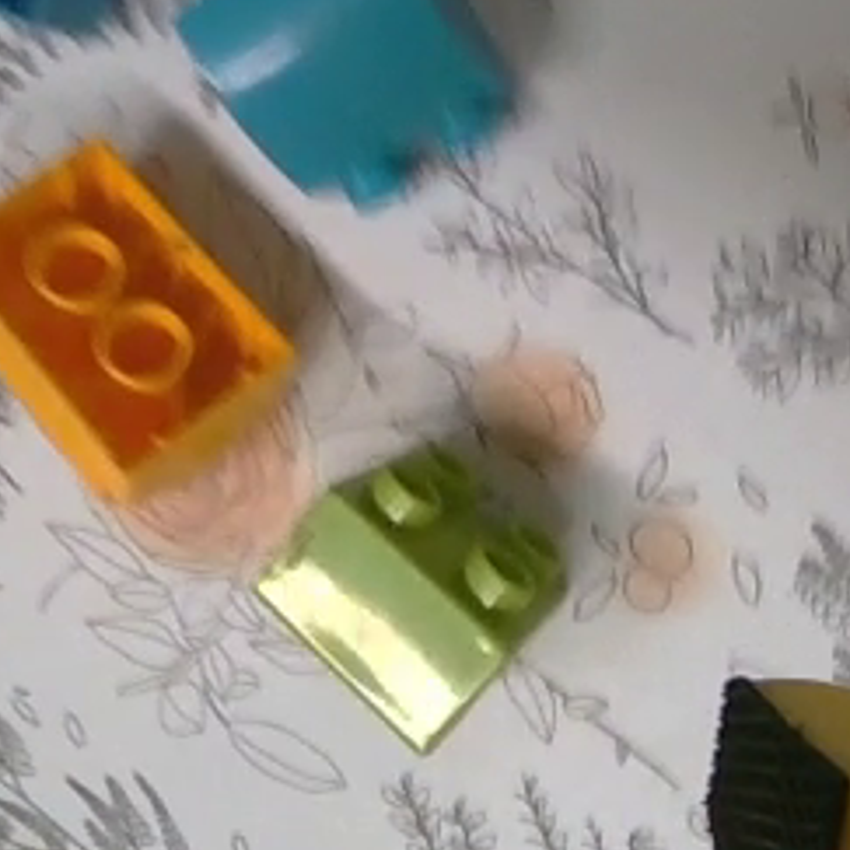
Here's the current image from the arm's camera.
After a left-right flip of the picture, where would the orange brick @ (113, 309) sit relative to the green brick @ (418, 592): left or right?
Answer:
Right
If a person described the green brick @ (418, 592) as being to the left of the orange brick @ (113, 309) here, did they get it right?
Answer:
No
